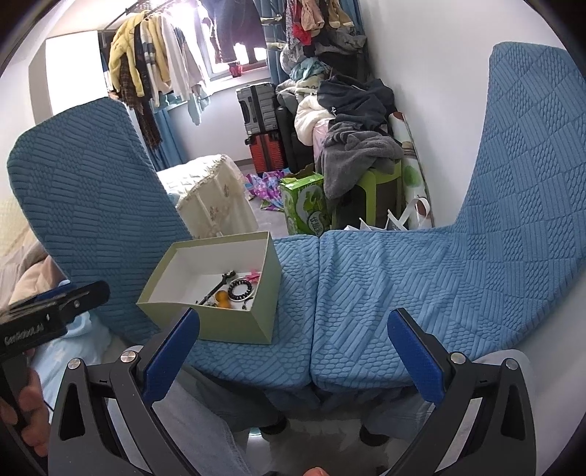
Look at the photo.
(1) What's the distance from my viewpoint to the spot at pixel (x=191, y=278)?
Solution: 518 mm
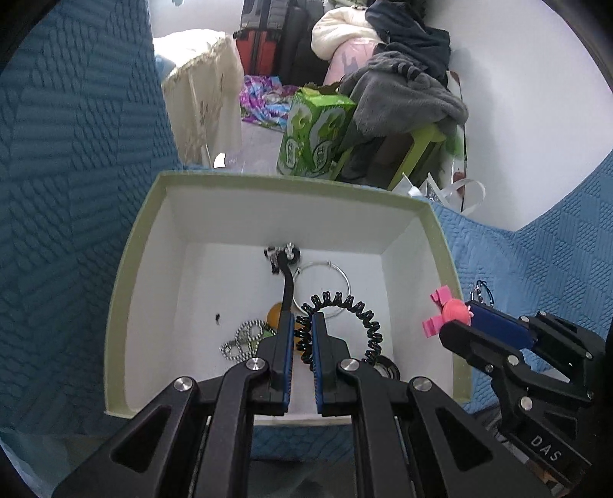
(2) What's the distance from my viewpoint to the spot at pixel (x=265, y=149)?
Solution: 953 mm
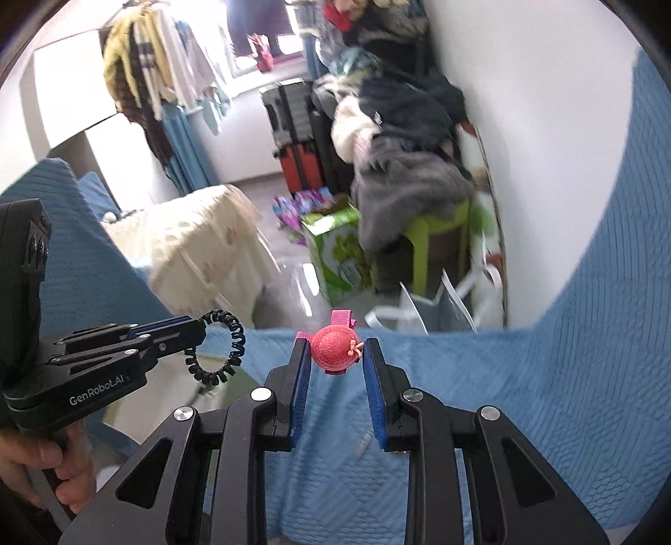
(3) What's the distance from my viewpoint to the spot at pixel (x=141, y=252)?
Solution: 548 mm
